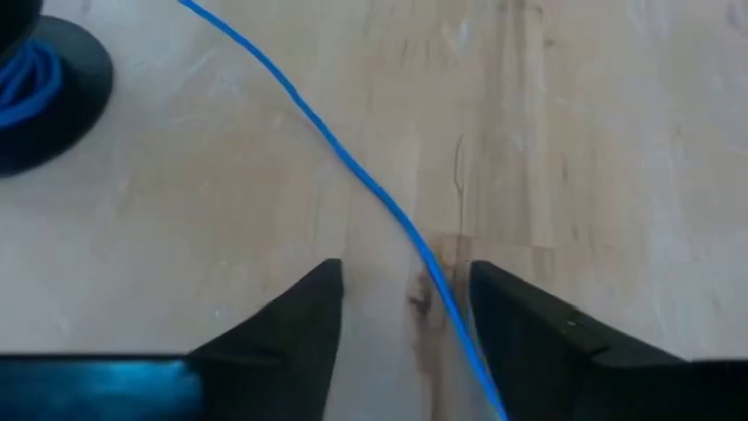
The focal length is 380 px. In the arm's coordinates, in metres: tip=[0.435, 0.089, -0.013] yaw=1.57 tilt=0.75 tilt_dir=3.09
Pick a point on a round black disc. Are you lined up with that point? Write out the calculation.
Round black disc: at (40, 138)
Spot straight below the gripper: (408, 275)
Error right in the image ≈ -0.104 m
Error up in the image ≈ 0.034 m
Image right, in the arm's axes = (cos(yaw), sin(yaw)) = (cos(1.57), sin(1.57)) = (0.001, 1.000)
Image up, in the arm's axes = (-sin(yaw), cos(yaw)) = (-1.000, 0.001)
Move = error right × image right + error up × image up = -0.104 × (0.001, 1.000) + 0.034 × (-1.000, 0.001) = (-0.034, -0.104) m
Goal = tip + move = (0.435, 0.089) + (-0.034, -0.104) = (0.401, -0.015) m
Distance to move = √((-0.034)² + (-0.104)²) = 0.109 m
Lined up (within 0.02 m)? 0.109 ≥ 0.02, so no
